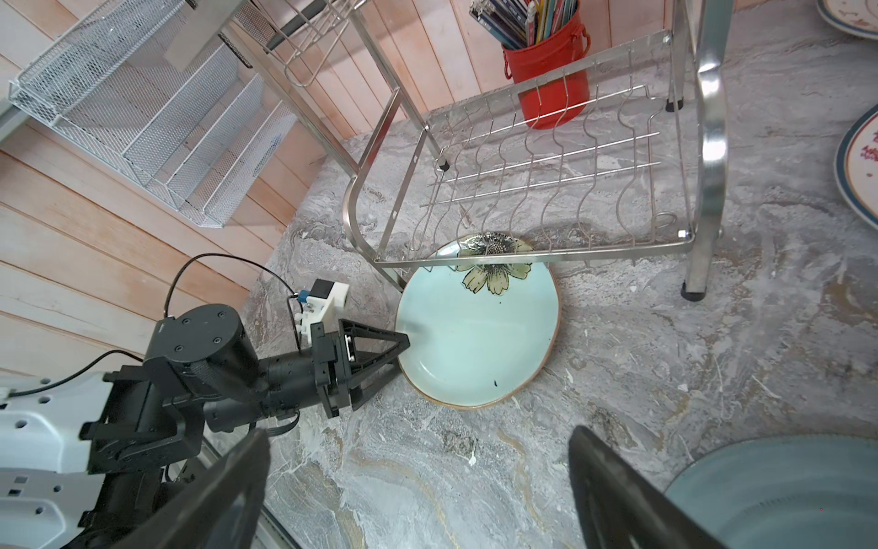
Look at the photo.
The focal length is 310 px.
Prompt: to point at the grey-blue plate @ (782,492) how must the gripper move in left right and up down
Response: Jog 22 centimetres to the right and 10 centimetres down.

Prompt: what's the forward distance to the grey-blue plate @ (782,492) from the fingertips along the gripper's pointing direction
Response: 4 centimetres.

